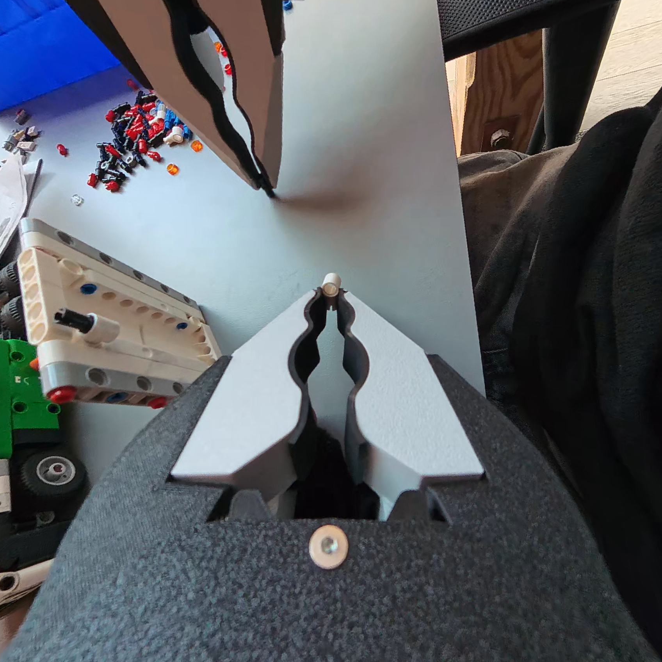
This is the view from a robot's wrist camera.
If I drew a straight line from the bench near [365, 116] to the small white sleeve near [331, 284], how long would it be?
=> Approximately 12.9 cm
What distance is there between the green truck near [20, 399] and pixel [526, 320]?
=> Approximately 31.2 cm
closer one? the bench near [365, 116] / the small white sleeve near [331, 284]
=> The small white sleeve
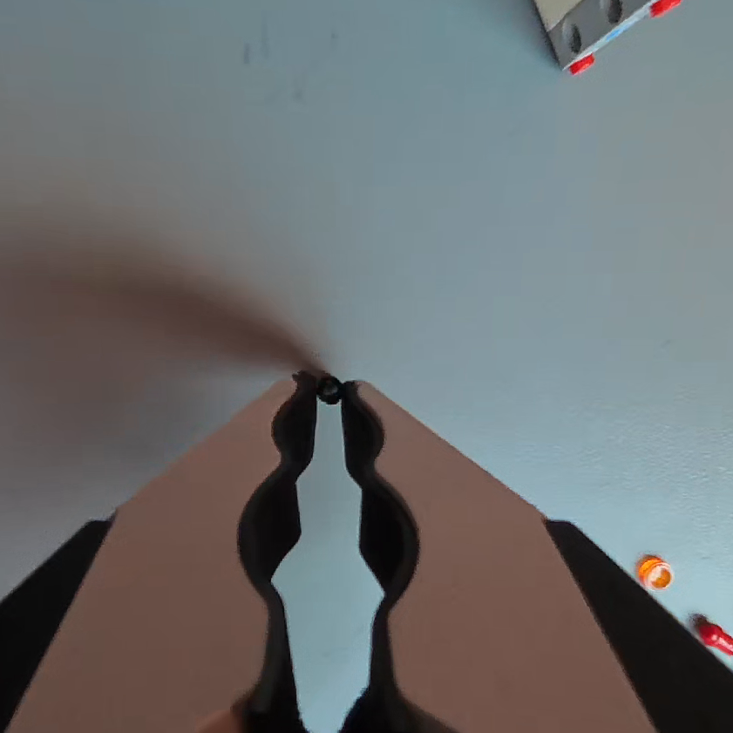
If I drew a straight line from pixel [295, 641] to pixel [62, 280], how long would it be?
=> Approximately 9.9 cm
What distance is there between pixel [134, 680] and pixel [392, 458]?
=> Approximately 5.1 cm
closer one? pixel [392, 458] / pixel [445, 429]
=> Pixel [392, 458]
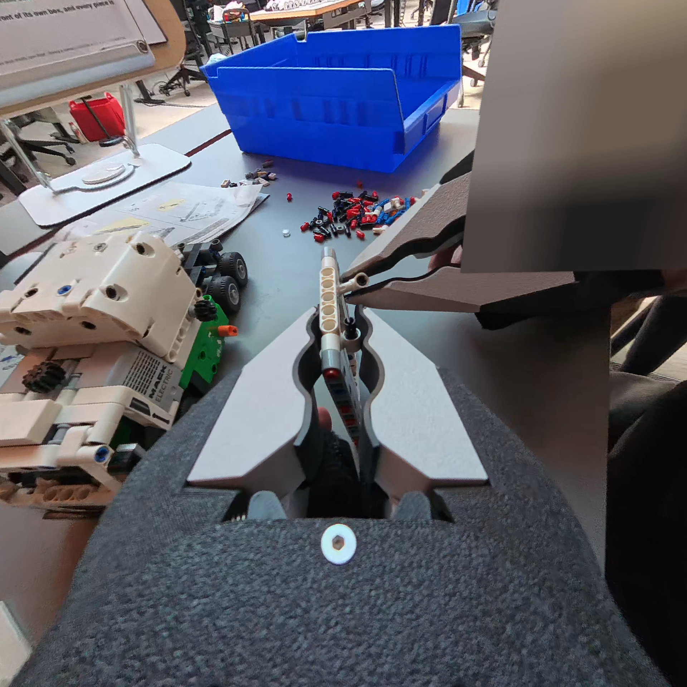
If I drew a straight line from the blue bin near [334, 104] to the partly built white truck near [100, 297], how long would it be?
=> Approximately 34.3 cm
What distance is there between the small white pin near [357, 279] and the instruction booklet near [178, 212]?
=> Approximately 33.0 cm
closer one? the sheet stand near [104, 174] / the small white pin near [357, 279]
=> The small white pin
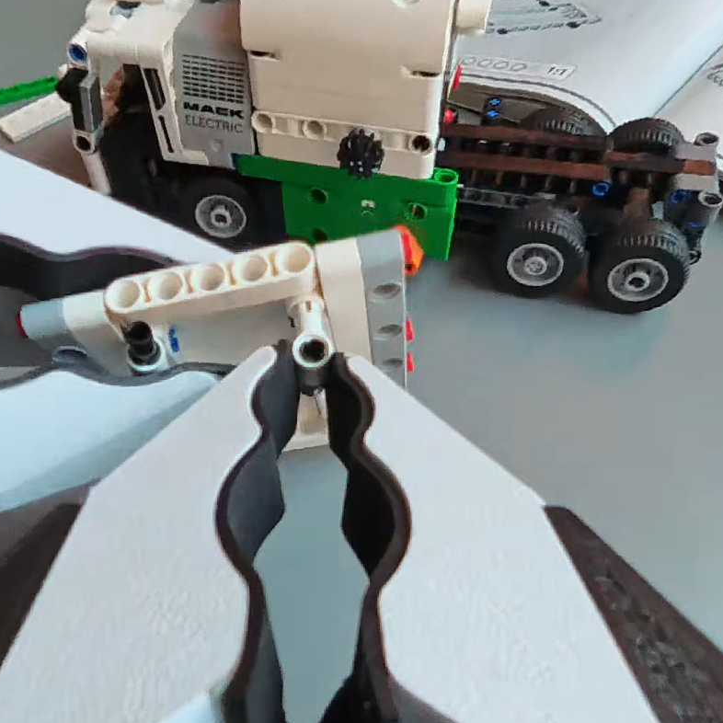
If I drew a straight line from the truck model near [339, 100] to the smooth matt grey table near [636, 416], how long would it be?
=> Approximately 12.8 cm
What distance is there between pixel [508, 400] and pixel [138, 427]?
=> Approximately 13.1 cm
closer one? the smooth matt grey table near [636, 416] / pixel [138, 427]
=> Pixel [138, 427]
